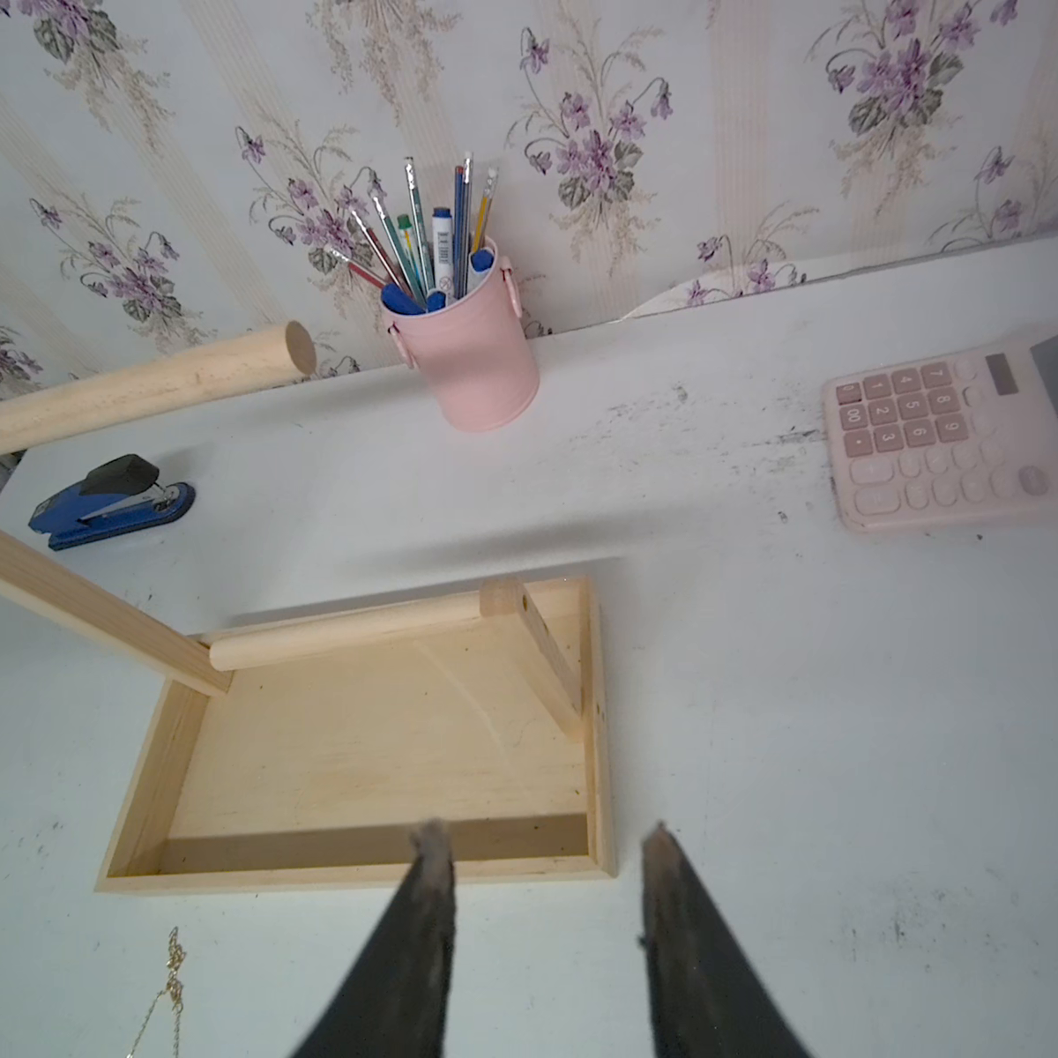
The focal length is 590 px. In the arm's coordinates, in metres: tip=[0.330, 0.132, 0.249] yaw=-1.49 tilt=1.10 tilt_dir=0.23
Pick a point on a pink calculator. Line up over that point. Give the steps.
Pink calculator: at (998, 431)
Going straight down, the gripper lands at: (680, 941)
Offset right in the picture ~ 0.219 m
Offset up in the picture ~ 0.234 m
Picture right, in the arm's axes = (cos(yaw), sin(yaw)) = (cos(-1.49), sin(-1.49)) = (0.081, -0.997)
Picture up, in the arm's axes = (-sin(yaw), cos(yaw)) = (0.997, 0.081)
Move = offset right * picture right + offset up * picture up = 0.219 * (0.081, -0.997) + 0.234 * (0.997, 0.081) = (0.251, -0.199) m
New position = tip + move = (0.330, 0.132) + (0.251, -0.199) = (0.581, -0.067) m
Length of the move = sqrt(0.251**2 + (-0.199)**2) = 0.320 m
Lined up to begin with (within 0.02 m)? 0.320 >= 0.02, so no
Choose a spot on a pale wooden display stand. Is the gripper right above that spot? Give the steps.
Pale wooden display stand: at (346, 725)
Going straight down, the gripper lands at: (680, 941)
Offset right in the picture ~ -0.203 m
Offset up in the picture ~ 0.114 m
Picture right, in the arm's axes = (cos(yaw), sin(yaw)) = (cos(-1.49), sin(-1.49)) = (0.081, -0.997)
Picture up, in the arm's axes = (-sin(yaw), cos(yaw)) = (0.997, 0.081)
Move = offset right * picture right + offset up * picture up = -0.203 * (0.081, -0.997) + 0.114 * (0.997, 0.081) = (0.097, 0.212) m
New position = tip + move = (0.330, 0.132) + (0.097, 0.212) = (0.427, 0.344) m
Length of the move = sqrt(0.097**2 + 0.212**2) = 0.233 m
Lined up (within 0.02 m)? 0.233 >= 0.02, so no
